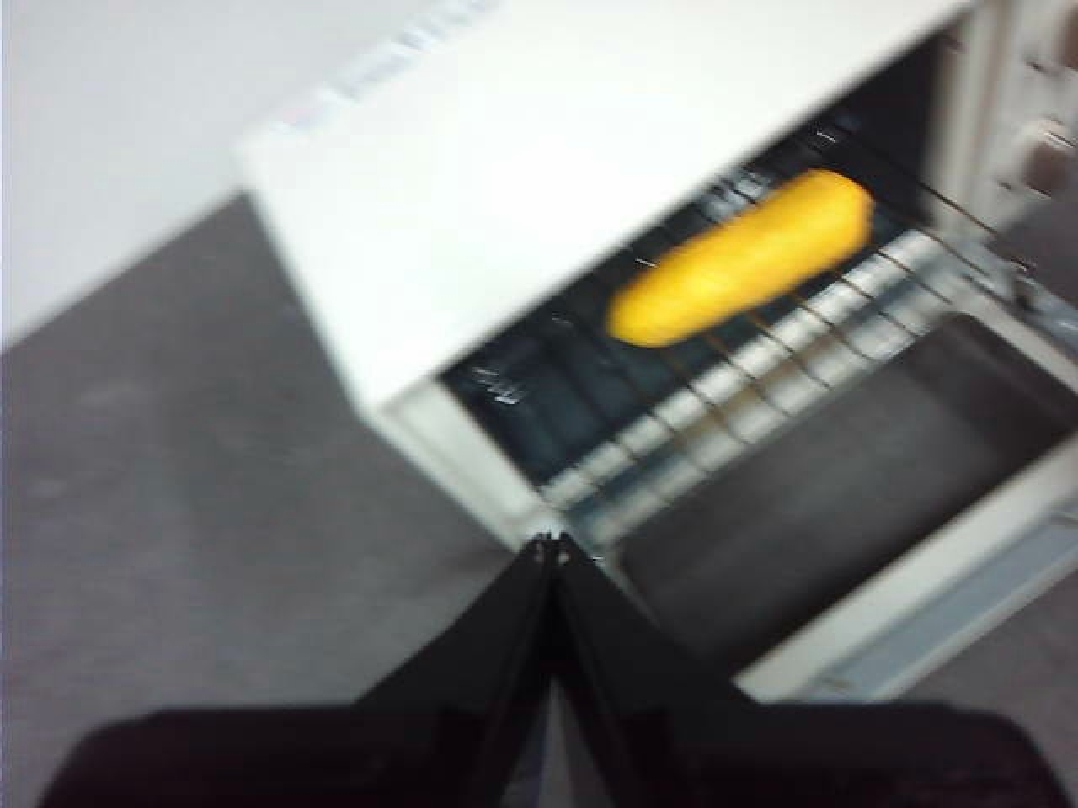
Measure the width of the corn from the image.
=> In reality, the corn is 3.9 cm wide.
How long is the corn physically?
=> From one end to the other, the corn is roughly 13.2 cm.
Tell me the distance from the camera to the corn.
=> Relative to the camera, the corn sits at a depth of 32.5 cm.
